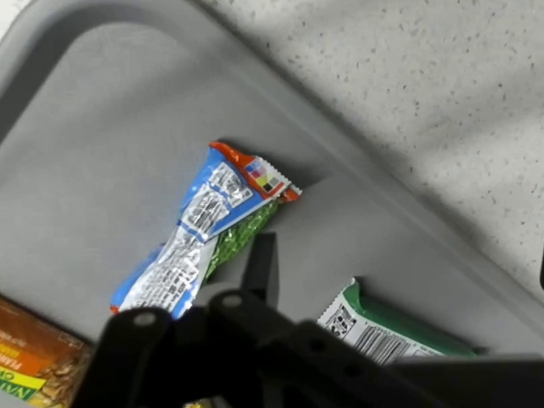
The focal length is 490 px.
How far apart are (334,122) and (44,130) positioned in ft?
0.479

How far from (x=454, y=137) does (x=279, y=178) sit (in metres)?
0.101

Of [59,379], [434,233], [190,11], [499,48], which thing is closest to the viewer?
[190,11]

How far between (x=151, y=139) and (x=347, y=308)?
148mm

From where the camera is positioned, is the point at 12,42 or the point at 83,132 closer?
the point at 12,42

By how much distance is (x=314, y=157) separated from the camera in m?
0.266

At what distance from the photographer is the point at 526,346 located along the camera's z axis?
33.3 centimetres

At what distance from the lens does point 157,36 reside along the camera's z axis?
0.777 feet

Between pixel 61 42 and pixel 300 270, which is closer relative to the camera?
pixel 61 42

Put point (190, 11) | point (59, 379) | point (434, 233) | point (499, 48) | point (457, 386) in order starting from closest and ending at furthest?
point (457, 386), point (190, 11), point (499, 48), point (434, 233), point (59, 379)

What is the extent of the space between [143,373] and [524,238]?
27.1 centimetres

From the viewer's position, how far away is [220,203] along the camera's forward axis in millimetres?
246

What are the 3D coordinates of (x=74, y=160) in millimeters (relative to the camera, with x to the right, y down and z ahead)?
(-101, -22, 264)

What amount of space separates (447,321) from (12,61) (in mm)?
284

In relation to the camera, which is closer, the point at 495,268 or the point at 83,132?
the point at 83,132

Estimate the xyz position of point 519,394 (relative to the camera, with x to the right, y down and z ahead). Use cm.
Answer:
(4.3, 3.3, 8.2)

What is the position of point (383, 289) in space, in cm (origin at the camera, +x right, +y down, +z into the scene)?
(7.0, 5.4, 30.6)

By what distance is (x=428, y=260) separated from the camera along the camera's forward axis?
0.297 m

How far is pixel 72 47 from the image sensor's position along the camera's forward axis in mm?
239

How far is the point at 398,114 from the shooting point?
0.849 feet

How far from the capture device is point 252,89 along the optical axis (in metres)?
0.246

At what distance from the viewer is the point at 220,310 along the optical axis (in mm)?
110

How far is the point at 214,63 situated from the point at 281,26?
3.7 centimetres
